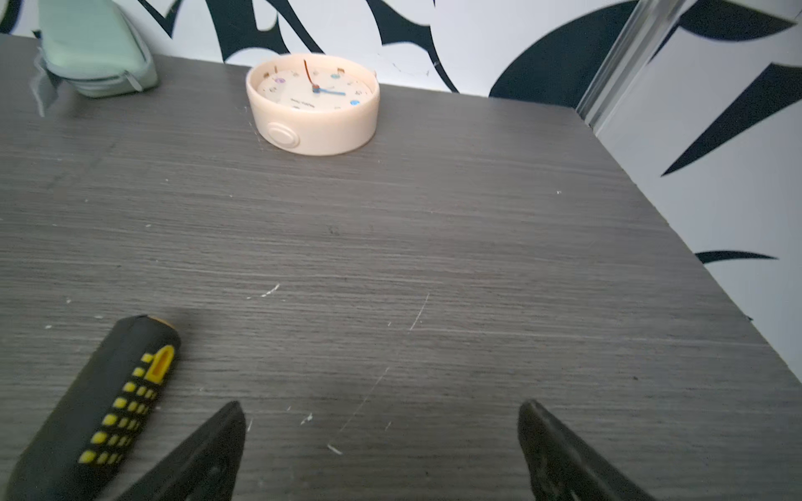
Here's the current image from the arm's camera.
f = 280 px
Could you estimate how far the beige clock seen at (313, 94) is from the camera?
about 25.0 cm
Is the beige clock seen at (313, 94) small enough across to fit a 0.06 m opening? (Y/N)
N
